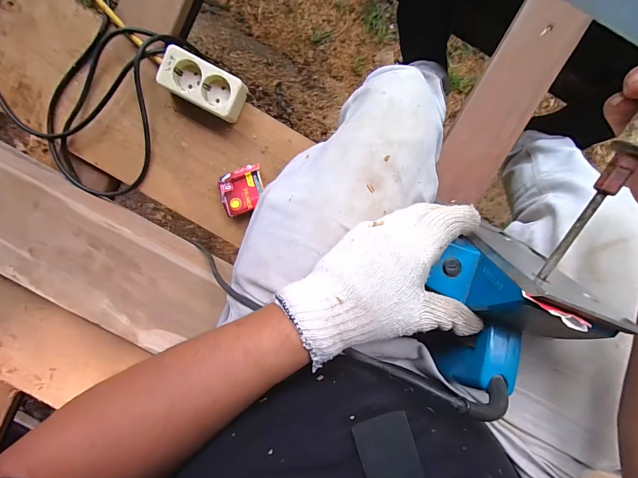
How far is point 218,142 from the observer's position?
19.19 inches

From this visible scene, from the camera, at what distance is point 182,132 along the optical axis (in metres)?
0.48

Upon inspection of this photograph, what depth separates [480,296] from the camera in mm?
275

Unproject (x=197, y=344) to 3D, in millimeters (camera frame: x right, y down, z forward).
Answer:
(-89, 78, 245)

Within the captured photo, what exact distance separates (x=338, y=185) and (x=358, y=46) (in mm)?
1279

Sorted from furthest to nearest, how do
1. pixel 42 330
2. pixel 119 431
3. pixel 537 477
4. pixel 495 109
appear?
pixel 42 330 → pixel 495 109 → pixel 537 477 → pixel 119 431

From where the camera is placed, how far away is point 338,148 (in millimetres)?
347

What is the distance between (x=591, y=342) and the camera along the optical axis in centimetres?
30.7

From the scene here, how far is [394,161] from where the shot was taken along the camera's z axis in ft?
1.07

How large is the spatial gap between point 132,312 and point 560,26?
71.2 cm

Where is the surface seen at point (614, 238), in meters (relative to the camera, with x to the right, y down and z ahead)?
(0.296, -0.001, 0.333)

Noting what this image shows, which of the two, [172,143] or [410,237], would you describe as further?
[172,143]

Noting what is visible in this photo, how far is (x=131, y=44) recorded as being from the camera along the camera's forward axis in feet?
1.55

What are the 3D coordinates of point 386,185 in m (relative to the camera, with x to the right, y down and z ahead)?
(0.065, -0.053, 0.325)

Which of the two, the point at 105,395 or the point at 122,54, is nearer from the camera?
the point at 105,395

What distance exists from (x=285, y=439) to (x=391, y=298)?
11.9cm

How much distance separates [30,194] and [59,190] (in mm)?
33

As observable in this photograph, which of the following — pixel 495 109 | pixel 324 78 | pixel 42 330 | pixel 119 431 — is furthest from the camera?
pixel 324 78

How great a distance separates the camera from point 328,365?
0.28 metres

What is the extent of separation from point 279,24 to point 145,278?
132.7 cm

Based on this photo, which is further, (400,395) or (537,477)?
(537,477)

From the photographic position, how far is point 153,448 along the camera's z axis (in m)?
0.22

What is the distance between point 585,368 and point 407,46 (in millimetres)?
627
